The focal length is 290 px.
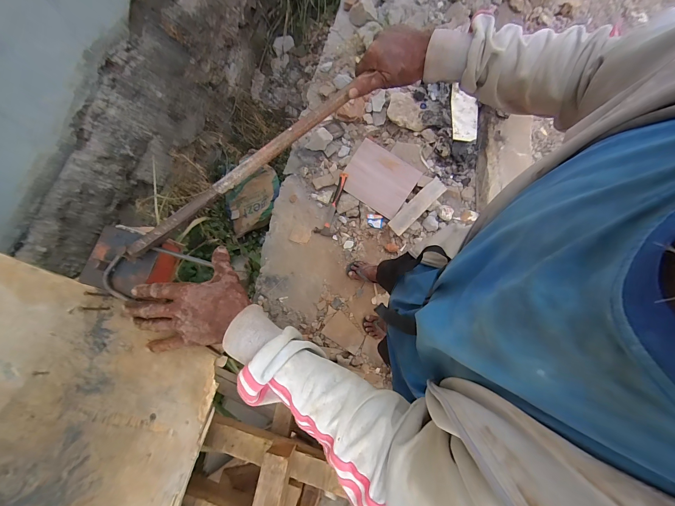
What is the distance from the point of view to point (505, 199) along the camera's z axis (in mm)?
303

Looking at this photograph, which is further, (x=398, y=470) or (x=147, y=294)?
(x=147, y=294)

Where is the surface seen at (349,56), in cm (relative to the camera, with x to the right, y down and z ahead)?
(6.8, -111.7, 165.7)

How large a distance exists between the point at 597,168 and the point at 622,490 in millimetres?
185

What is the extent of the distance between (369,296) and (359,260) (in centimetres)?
18.9

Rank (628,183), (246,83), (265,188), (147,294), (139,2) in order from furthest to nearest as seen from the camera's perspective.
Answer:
(246,83)
(265,188)
(139,2)
(147,294)
(628,183)

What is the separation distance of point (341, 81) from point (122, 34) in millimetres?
988

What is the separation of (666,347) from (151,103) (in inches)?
70.02

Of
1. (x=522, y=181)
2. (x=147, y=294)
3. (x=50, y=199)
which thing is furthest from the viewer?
(x=50, y=199)

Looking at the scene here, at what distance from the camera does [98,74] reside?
46.42 inches

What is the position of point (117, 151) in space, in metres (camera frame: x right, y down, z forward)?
(-0.947, -0.438, 1.255)

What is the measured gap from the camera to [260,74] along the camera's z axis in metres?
2.177

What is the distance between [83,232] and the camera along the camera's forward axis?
119.1cm

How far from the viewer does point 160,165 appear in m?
1.456

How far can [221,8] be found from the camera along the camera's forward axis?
1.593 meters

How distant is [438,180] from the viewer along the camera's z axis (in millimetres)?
1489

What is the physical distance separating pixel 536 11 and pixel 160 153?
2338 millimetres

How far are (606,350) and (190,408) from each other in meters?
0.438

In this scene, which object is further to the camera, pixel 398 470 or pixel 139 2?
pixel 139 2

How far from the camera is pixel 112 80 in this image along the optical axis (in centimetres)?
122.5

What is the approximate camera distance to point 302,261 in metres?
1.468

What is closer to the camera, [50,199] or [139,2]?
[50,199]

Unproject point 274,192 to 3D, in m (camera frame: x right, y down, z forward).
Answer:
(-0.400, -0.383, 1.849)
